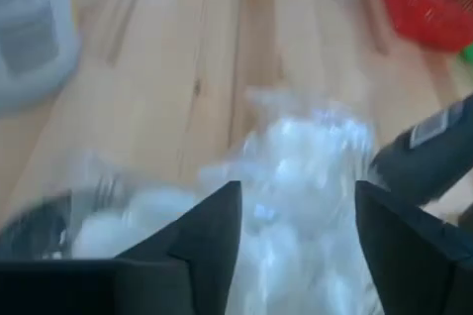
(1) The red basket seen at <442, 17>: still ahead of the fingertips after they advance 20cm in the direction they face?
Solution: Yes
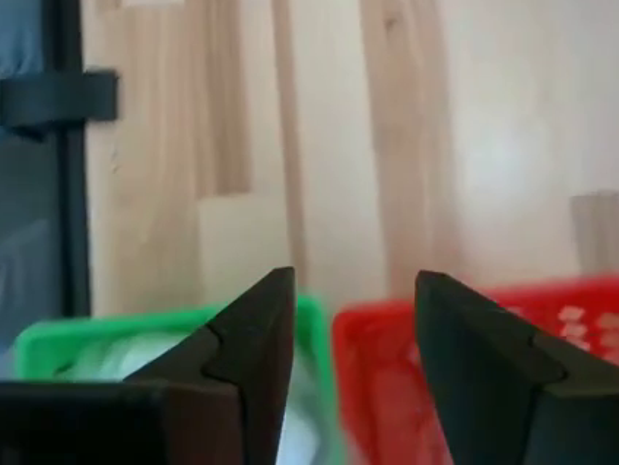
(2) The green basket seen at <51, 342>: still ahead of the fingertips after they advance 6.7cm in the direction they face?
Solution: No
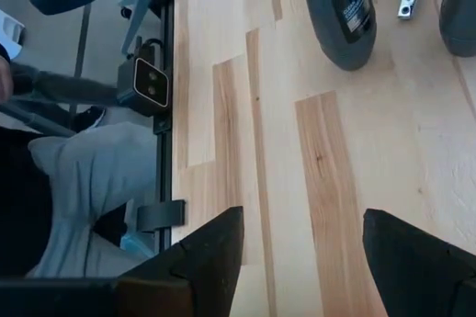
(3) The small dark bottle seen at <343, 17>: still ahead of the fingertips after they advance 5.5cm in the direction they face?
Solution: Yes
